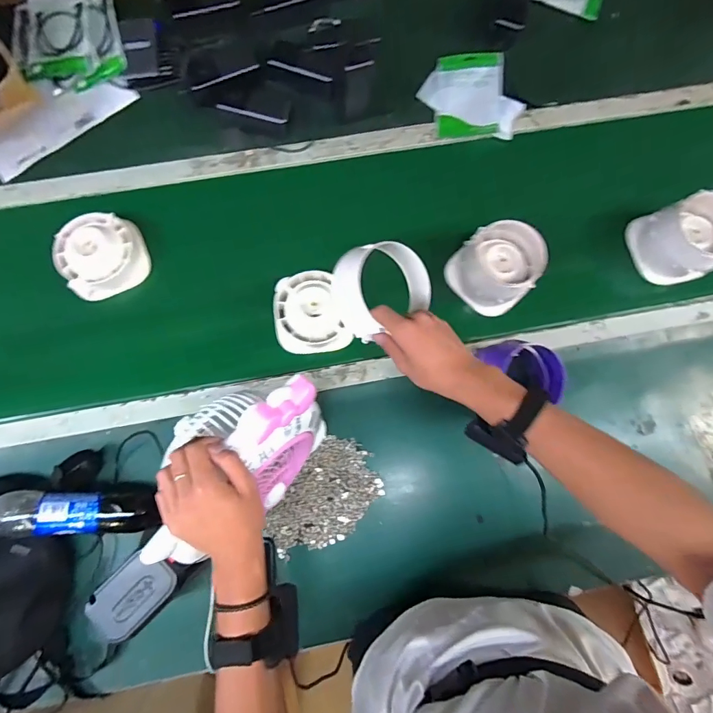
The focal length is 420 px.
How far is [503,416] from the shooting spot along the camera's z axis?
432 millimetres

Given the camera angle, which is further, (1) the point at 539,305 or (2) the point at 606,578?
(1) the point at 539,305

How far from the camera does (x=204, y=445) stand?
0.438m

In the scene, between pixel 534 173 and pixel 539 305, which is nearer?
pixel 534 173

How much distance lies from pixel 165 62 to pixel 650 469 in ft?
3.197

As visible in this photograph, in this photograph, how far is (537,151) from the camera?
846 millimetres

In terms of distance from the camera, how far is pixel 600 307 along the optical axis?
34.67 inches

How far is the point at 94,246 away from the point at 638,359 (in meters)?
0.958

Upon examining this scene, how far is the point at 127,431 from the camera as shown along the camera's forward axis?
0.673 metres

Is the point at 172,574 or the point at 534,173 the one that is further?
the point at 534,173

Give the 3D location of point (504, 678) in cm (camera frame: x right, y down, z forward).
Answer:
(13.3, 29.0, 37.9)

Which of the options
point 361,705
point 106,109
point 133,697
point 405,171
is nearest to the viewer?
point 361,705

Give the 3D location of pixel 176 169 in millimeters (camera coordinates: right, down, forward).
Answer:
(-340, -352, 775)

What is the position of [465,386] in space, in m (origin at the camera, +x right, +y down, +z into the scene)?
(0.114, 0.032, 0.447)

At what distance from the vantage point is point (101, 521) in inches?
23.11

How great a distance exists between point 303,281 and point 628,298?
0.638 m

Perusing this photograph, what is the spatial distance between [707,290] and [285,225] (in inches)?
42.71

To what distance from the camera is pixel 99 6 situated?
0.751 m

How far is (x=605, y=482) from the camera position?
392mm

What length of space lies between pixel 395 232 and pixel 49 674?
1.107 meters

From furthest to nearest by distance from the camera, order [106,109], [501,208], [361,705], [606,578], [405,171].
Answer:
[405,171] → [501,208] → [106,109] → [606,578] → [361,705]

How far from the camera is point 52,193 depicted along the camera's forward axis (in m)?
0.731

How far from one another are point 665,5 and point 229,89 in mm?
1186
